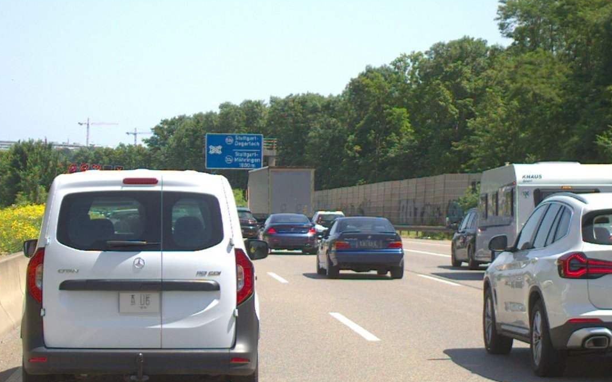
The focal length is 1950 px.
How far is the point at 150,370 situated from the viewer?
1378 cm

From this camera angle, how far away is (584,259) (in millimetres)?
17132

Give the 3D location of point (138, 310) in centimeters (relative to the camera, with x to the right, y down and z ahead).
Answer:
(-120, 85, 1400)

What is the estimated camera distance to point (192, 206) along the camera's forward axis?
46.2 feet

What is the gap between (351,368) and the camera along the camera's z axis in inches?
733

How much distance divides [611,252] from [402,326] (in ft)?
28.9

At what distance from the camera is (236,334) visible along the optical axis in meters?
14.0

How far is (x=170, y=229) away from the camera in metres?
13.9

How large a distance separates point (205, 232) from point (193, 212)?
17 centimetres

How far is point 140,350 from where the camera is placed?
13.9 metres

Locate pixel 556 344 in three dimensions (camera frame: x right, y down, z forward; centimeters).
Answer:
(225, 137, 1762)

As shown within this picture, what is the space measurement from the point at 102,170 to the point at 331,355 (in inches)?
242

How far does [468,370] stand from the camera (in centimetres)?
1852

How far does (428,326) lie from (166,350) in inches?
459

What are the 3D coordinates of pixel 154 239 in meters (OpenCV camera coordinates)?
(-1.10, 0.34, 14.09)

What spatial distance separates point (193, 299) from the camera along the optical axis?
1398 cm

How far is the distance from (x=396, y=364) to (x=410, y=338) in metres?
3.83
